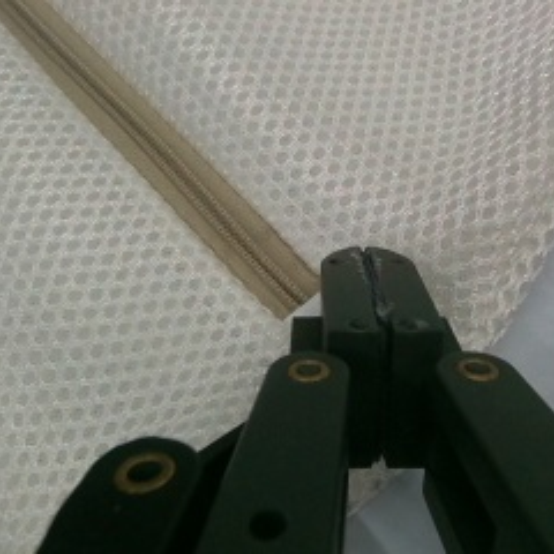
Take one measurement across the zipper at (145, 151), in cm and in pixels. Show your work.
Physical size ≈ 1.4 cm
Edge pixels: (131, 165), (171, 126)
Apparent size = sqrt((171 - 131)^2 + (165 - 126)^2) = 56 px
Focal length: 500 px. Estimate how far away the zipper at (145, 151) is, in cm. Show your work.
Depth = focal length * physical size / apparent size = 500 * 1.4 / 56 = 12.5 cm
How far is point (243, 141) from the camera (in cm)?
11.9
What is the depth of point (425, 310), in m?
0.080
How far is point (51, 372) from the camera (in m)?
0.097
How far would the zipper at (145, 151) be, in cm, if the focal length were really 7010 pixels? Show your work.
Depth = focal length * physical size / apparent size = 7010 * 1.4 / 56 = 175.2 cm
